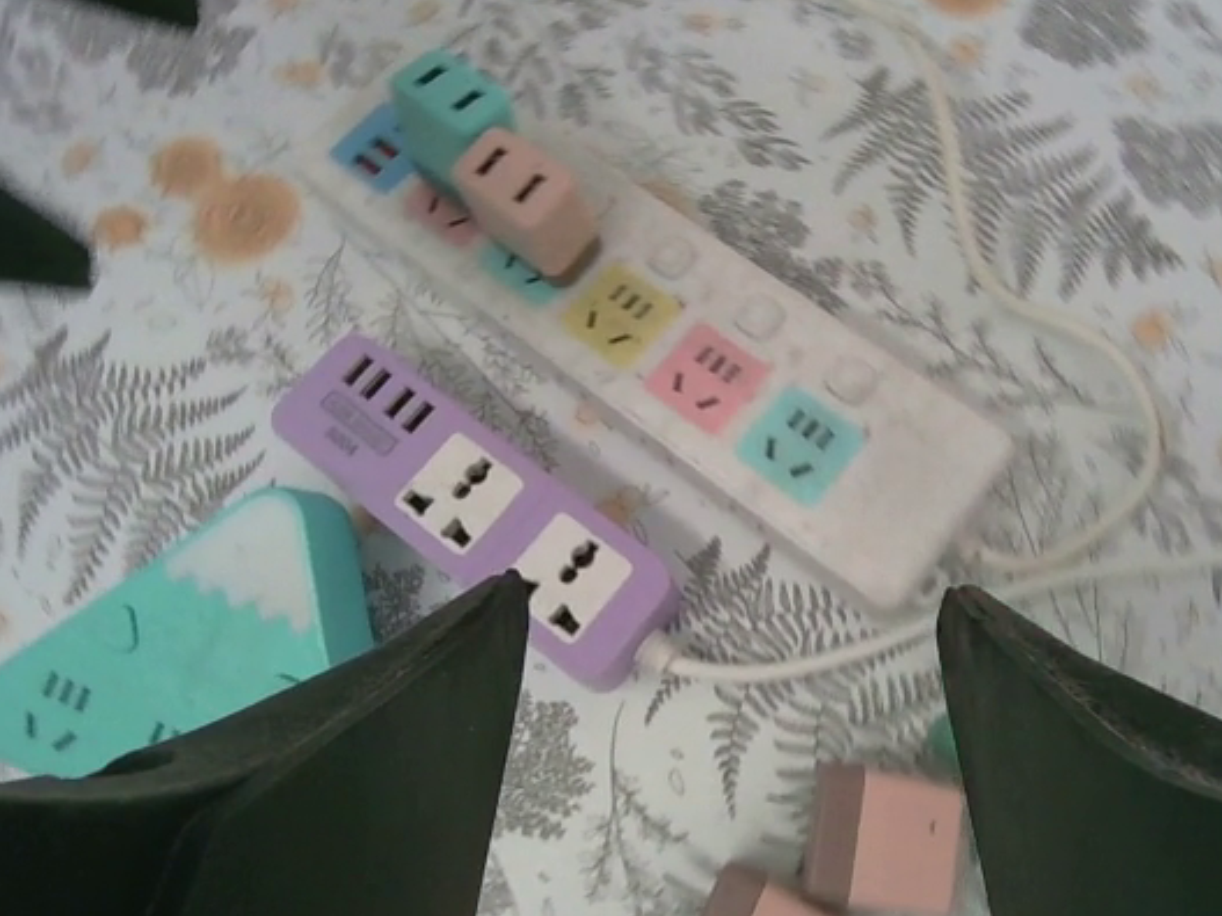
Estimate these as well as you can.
Which way should the pink charger at [884, 831] be pushed to move it toward the nearest side edge of the photo, right or left? Answer: Right
Suppose the picture is reflected across a vertical line. Would the pink charger at [884, 831] then sit to the left or right of the teal charger at [251, 606]? Answer: Left
Imagine wiping the image blank with a sideways stroke beginning at the right border. Does the teal charger at [251, 606] vanish ahead of the centre point? Answer: No
Which border of the image, left or right, is nearer to the purple socket at [362, 413]? Answer: Left
To drag a selection box from the center of the pink charger at [884, 831] to the center of the purple socket at [362, 413] in top-origin pixel coordinates, would the y displacement be positive or negative? Answer: Negative
